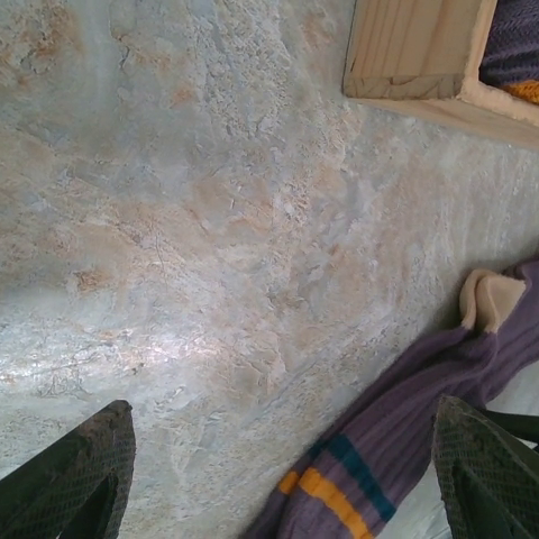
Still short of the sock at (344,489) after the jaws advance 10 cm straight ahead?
No
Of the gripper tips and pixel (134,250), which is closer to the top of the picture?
Pixel (134,250)
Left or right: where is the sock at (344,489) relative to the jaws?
Right
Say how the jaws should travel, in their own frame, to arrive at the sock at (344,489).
3.0 cm to the right, then 12.2 cm down, then 7.3 cm forward
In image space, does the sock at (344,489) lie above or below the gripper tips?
Below
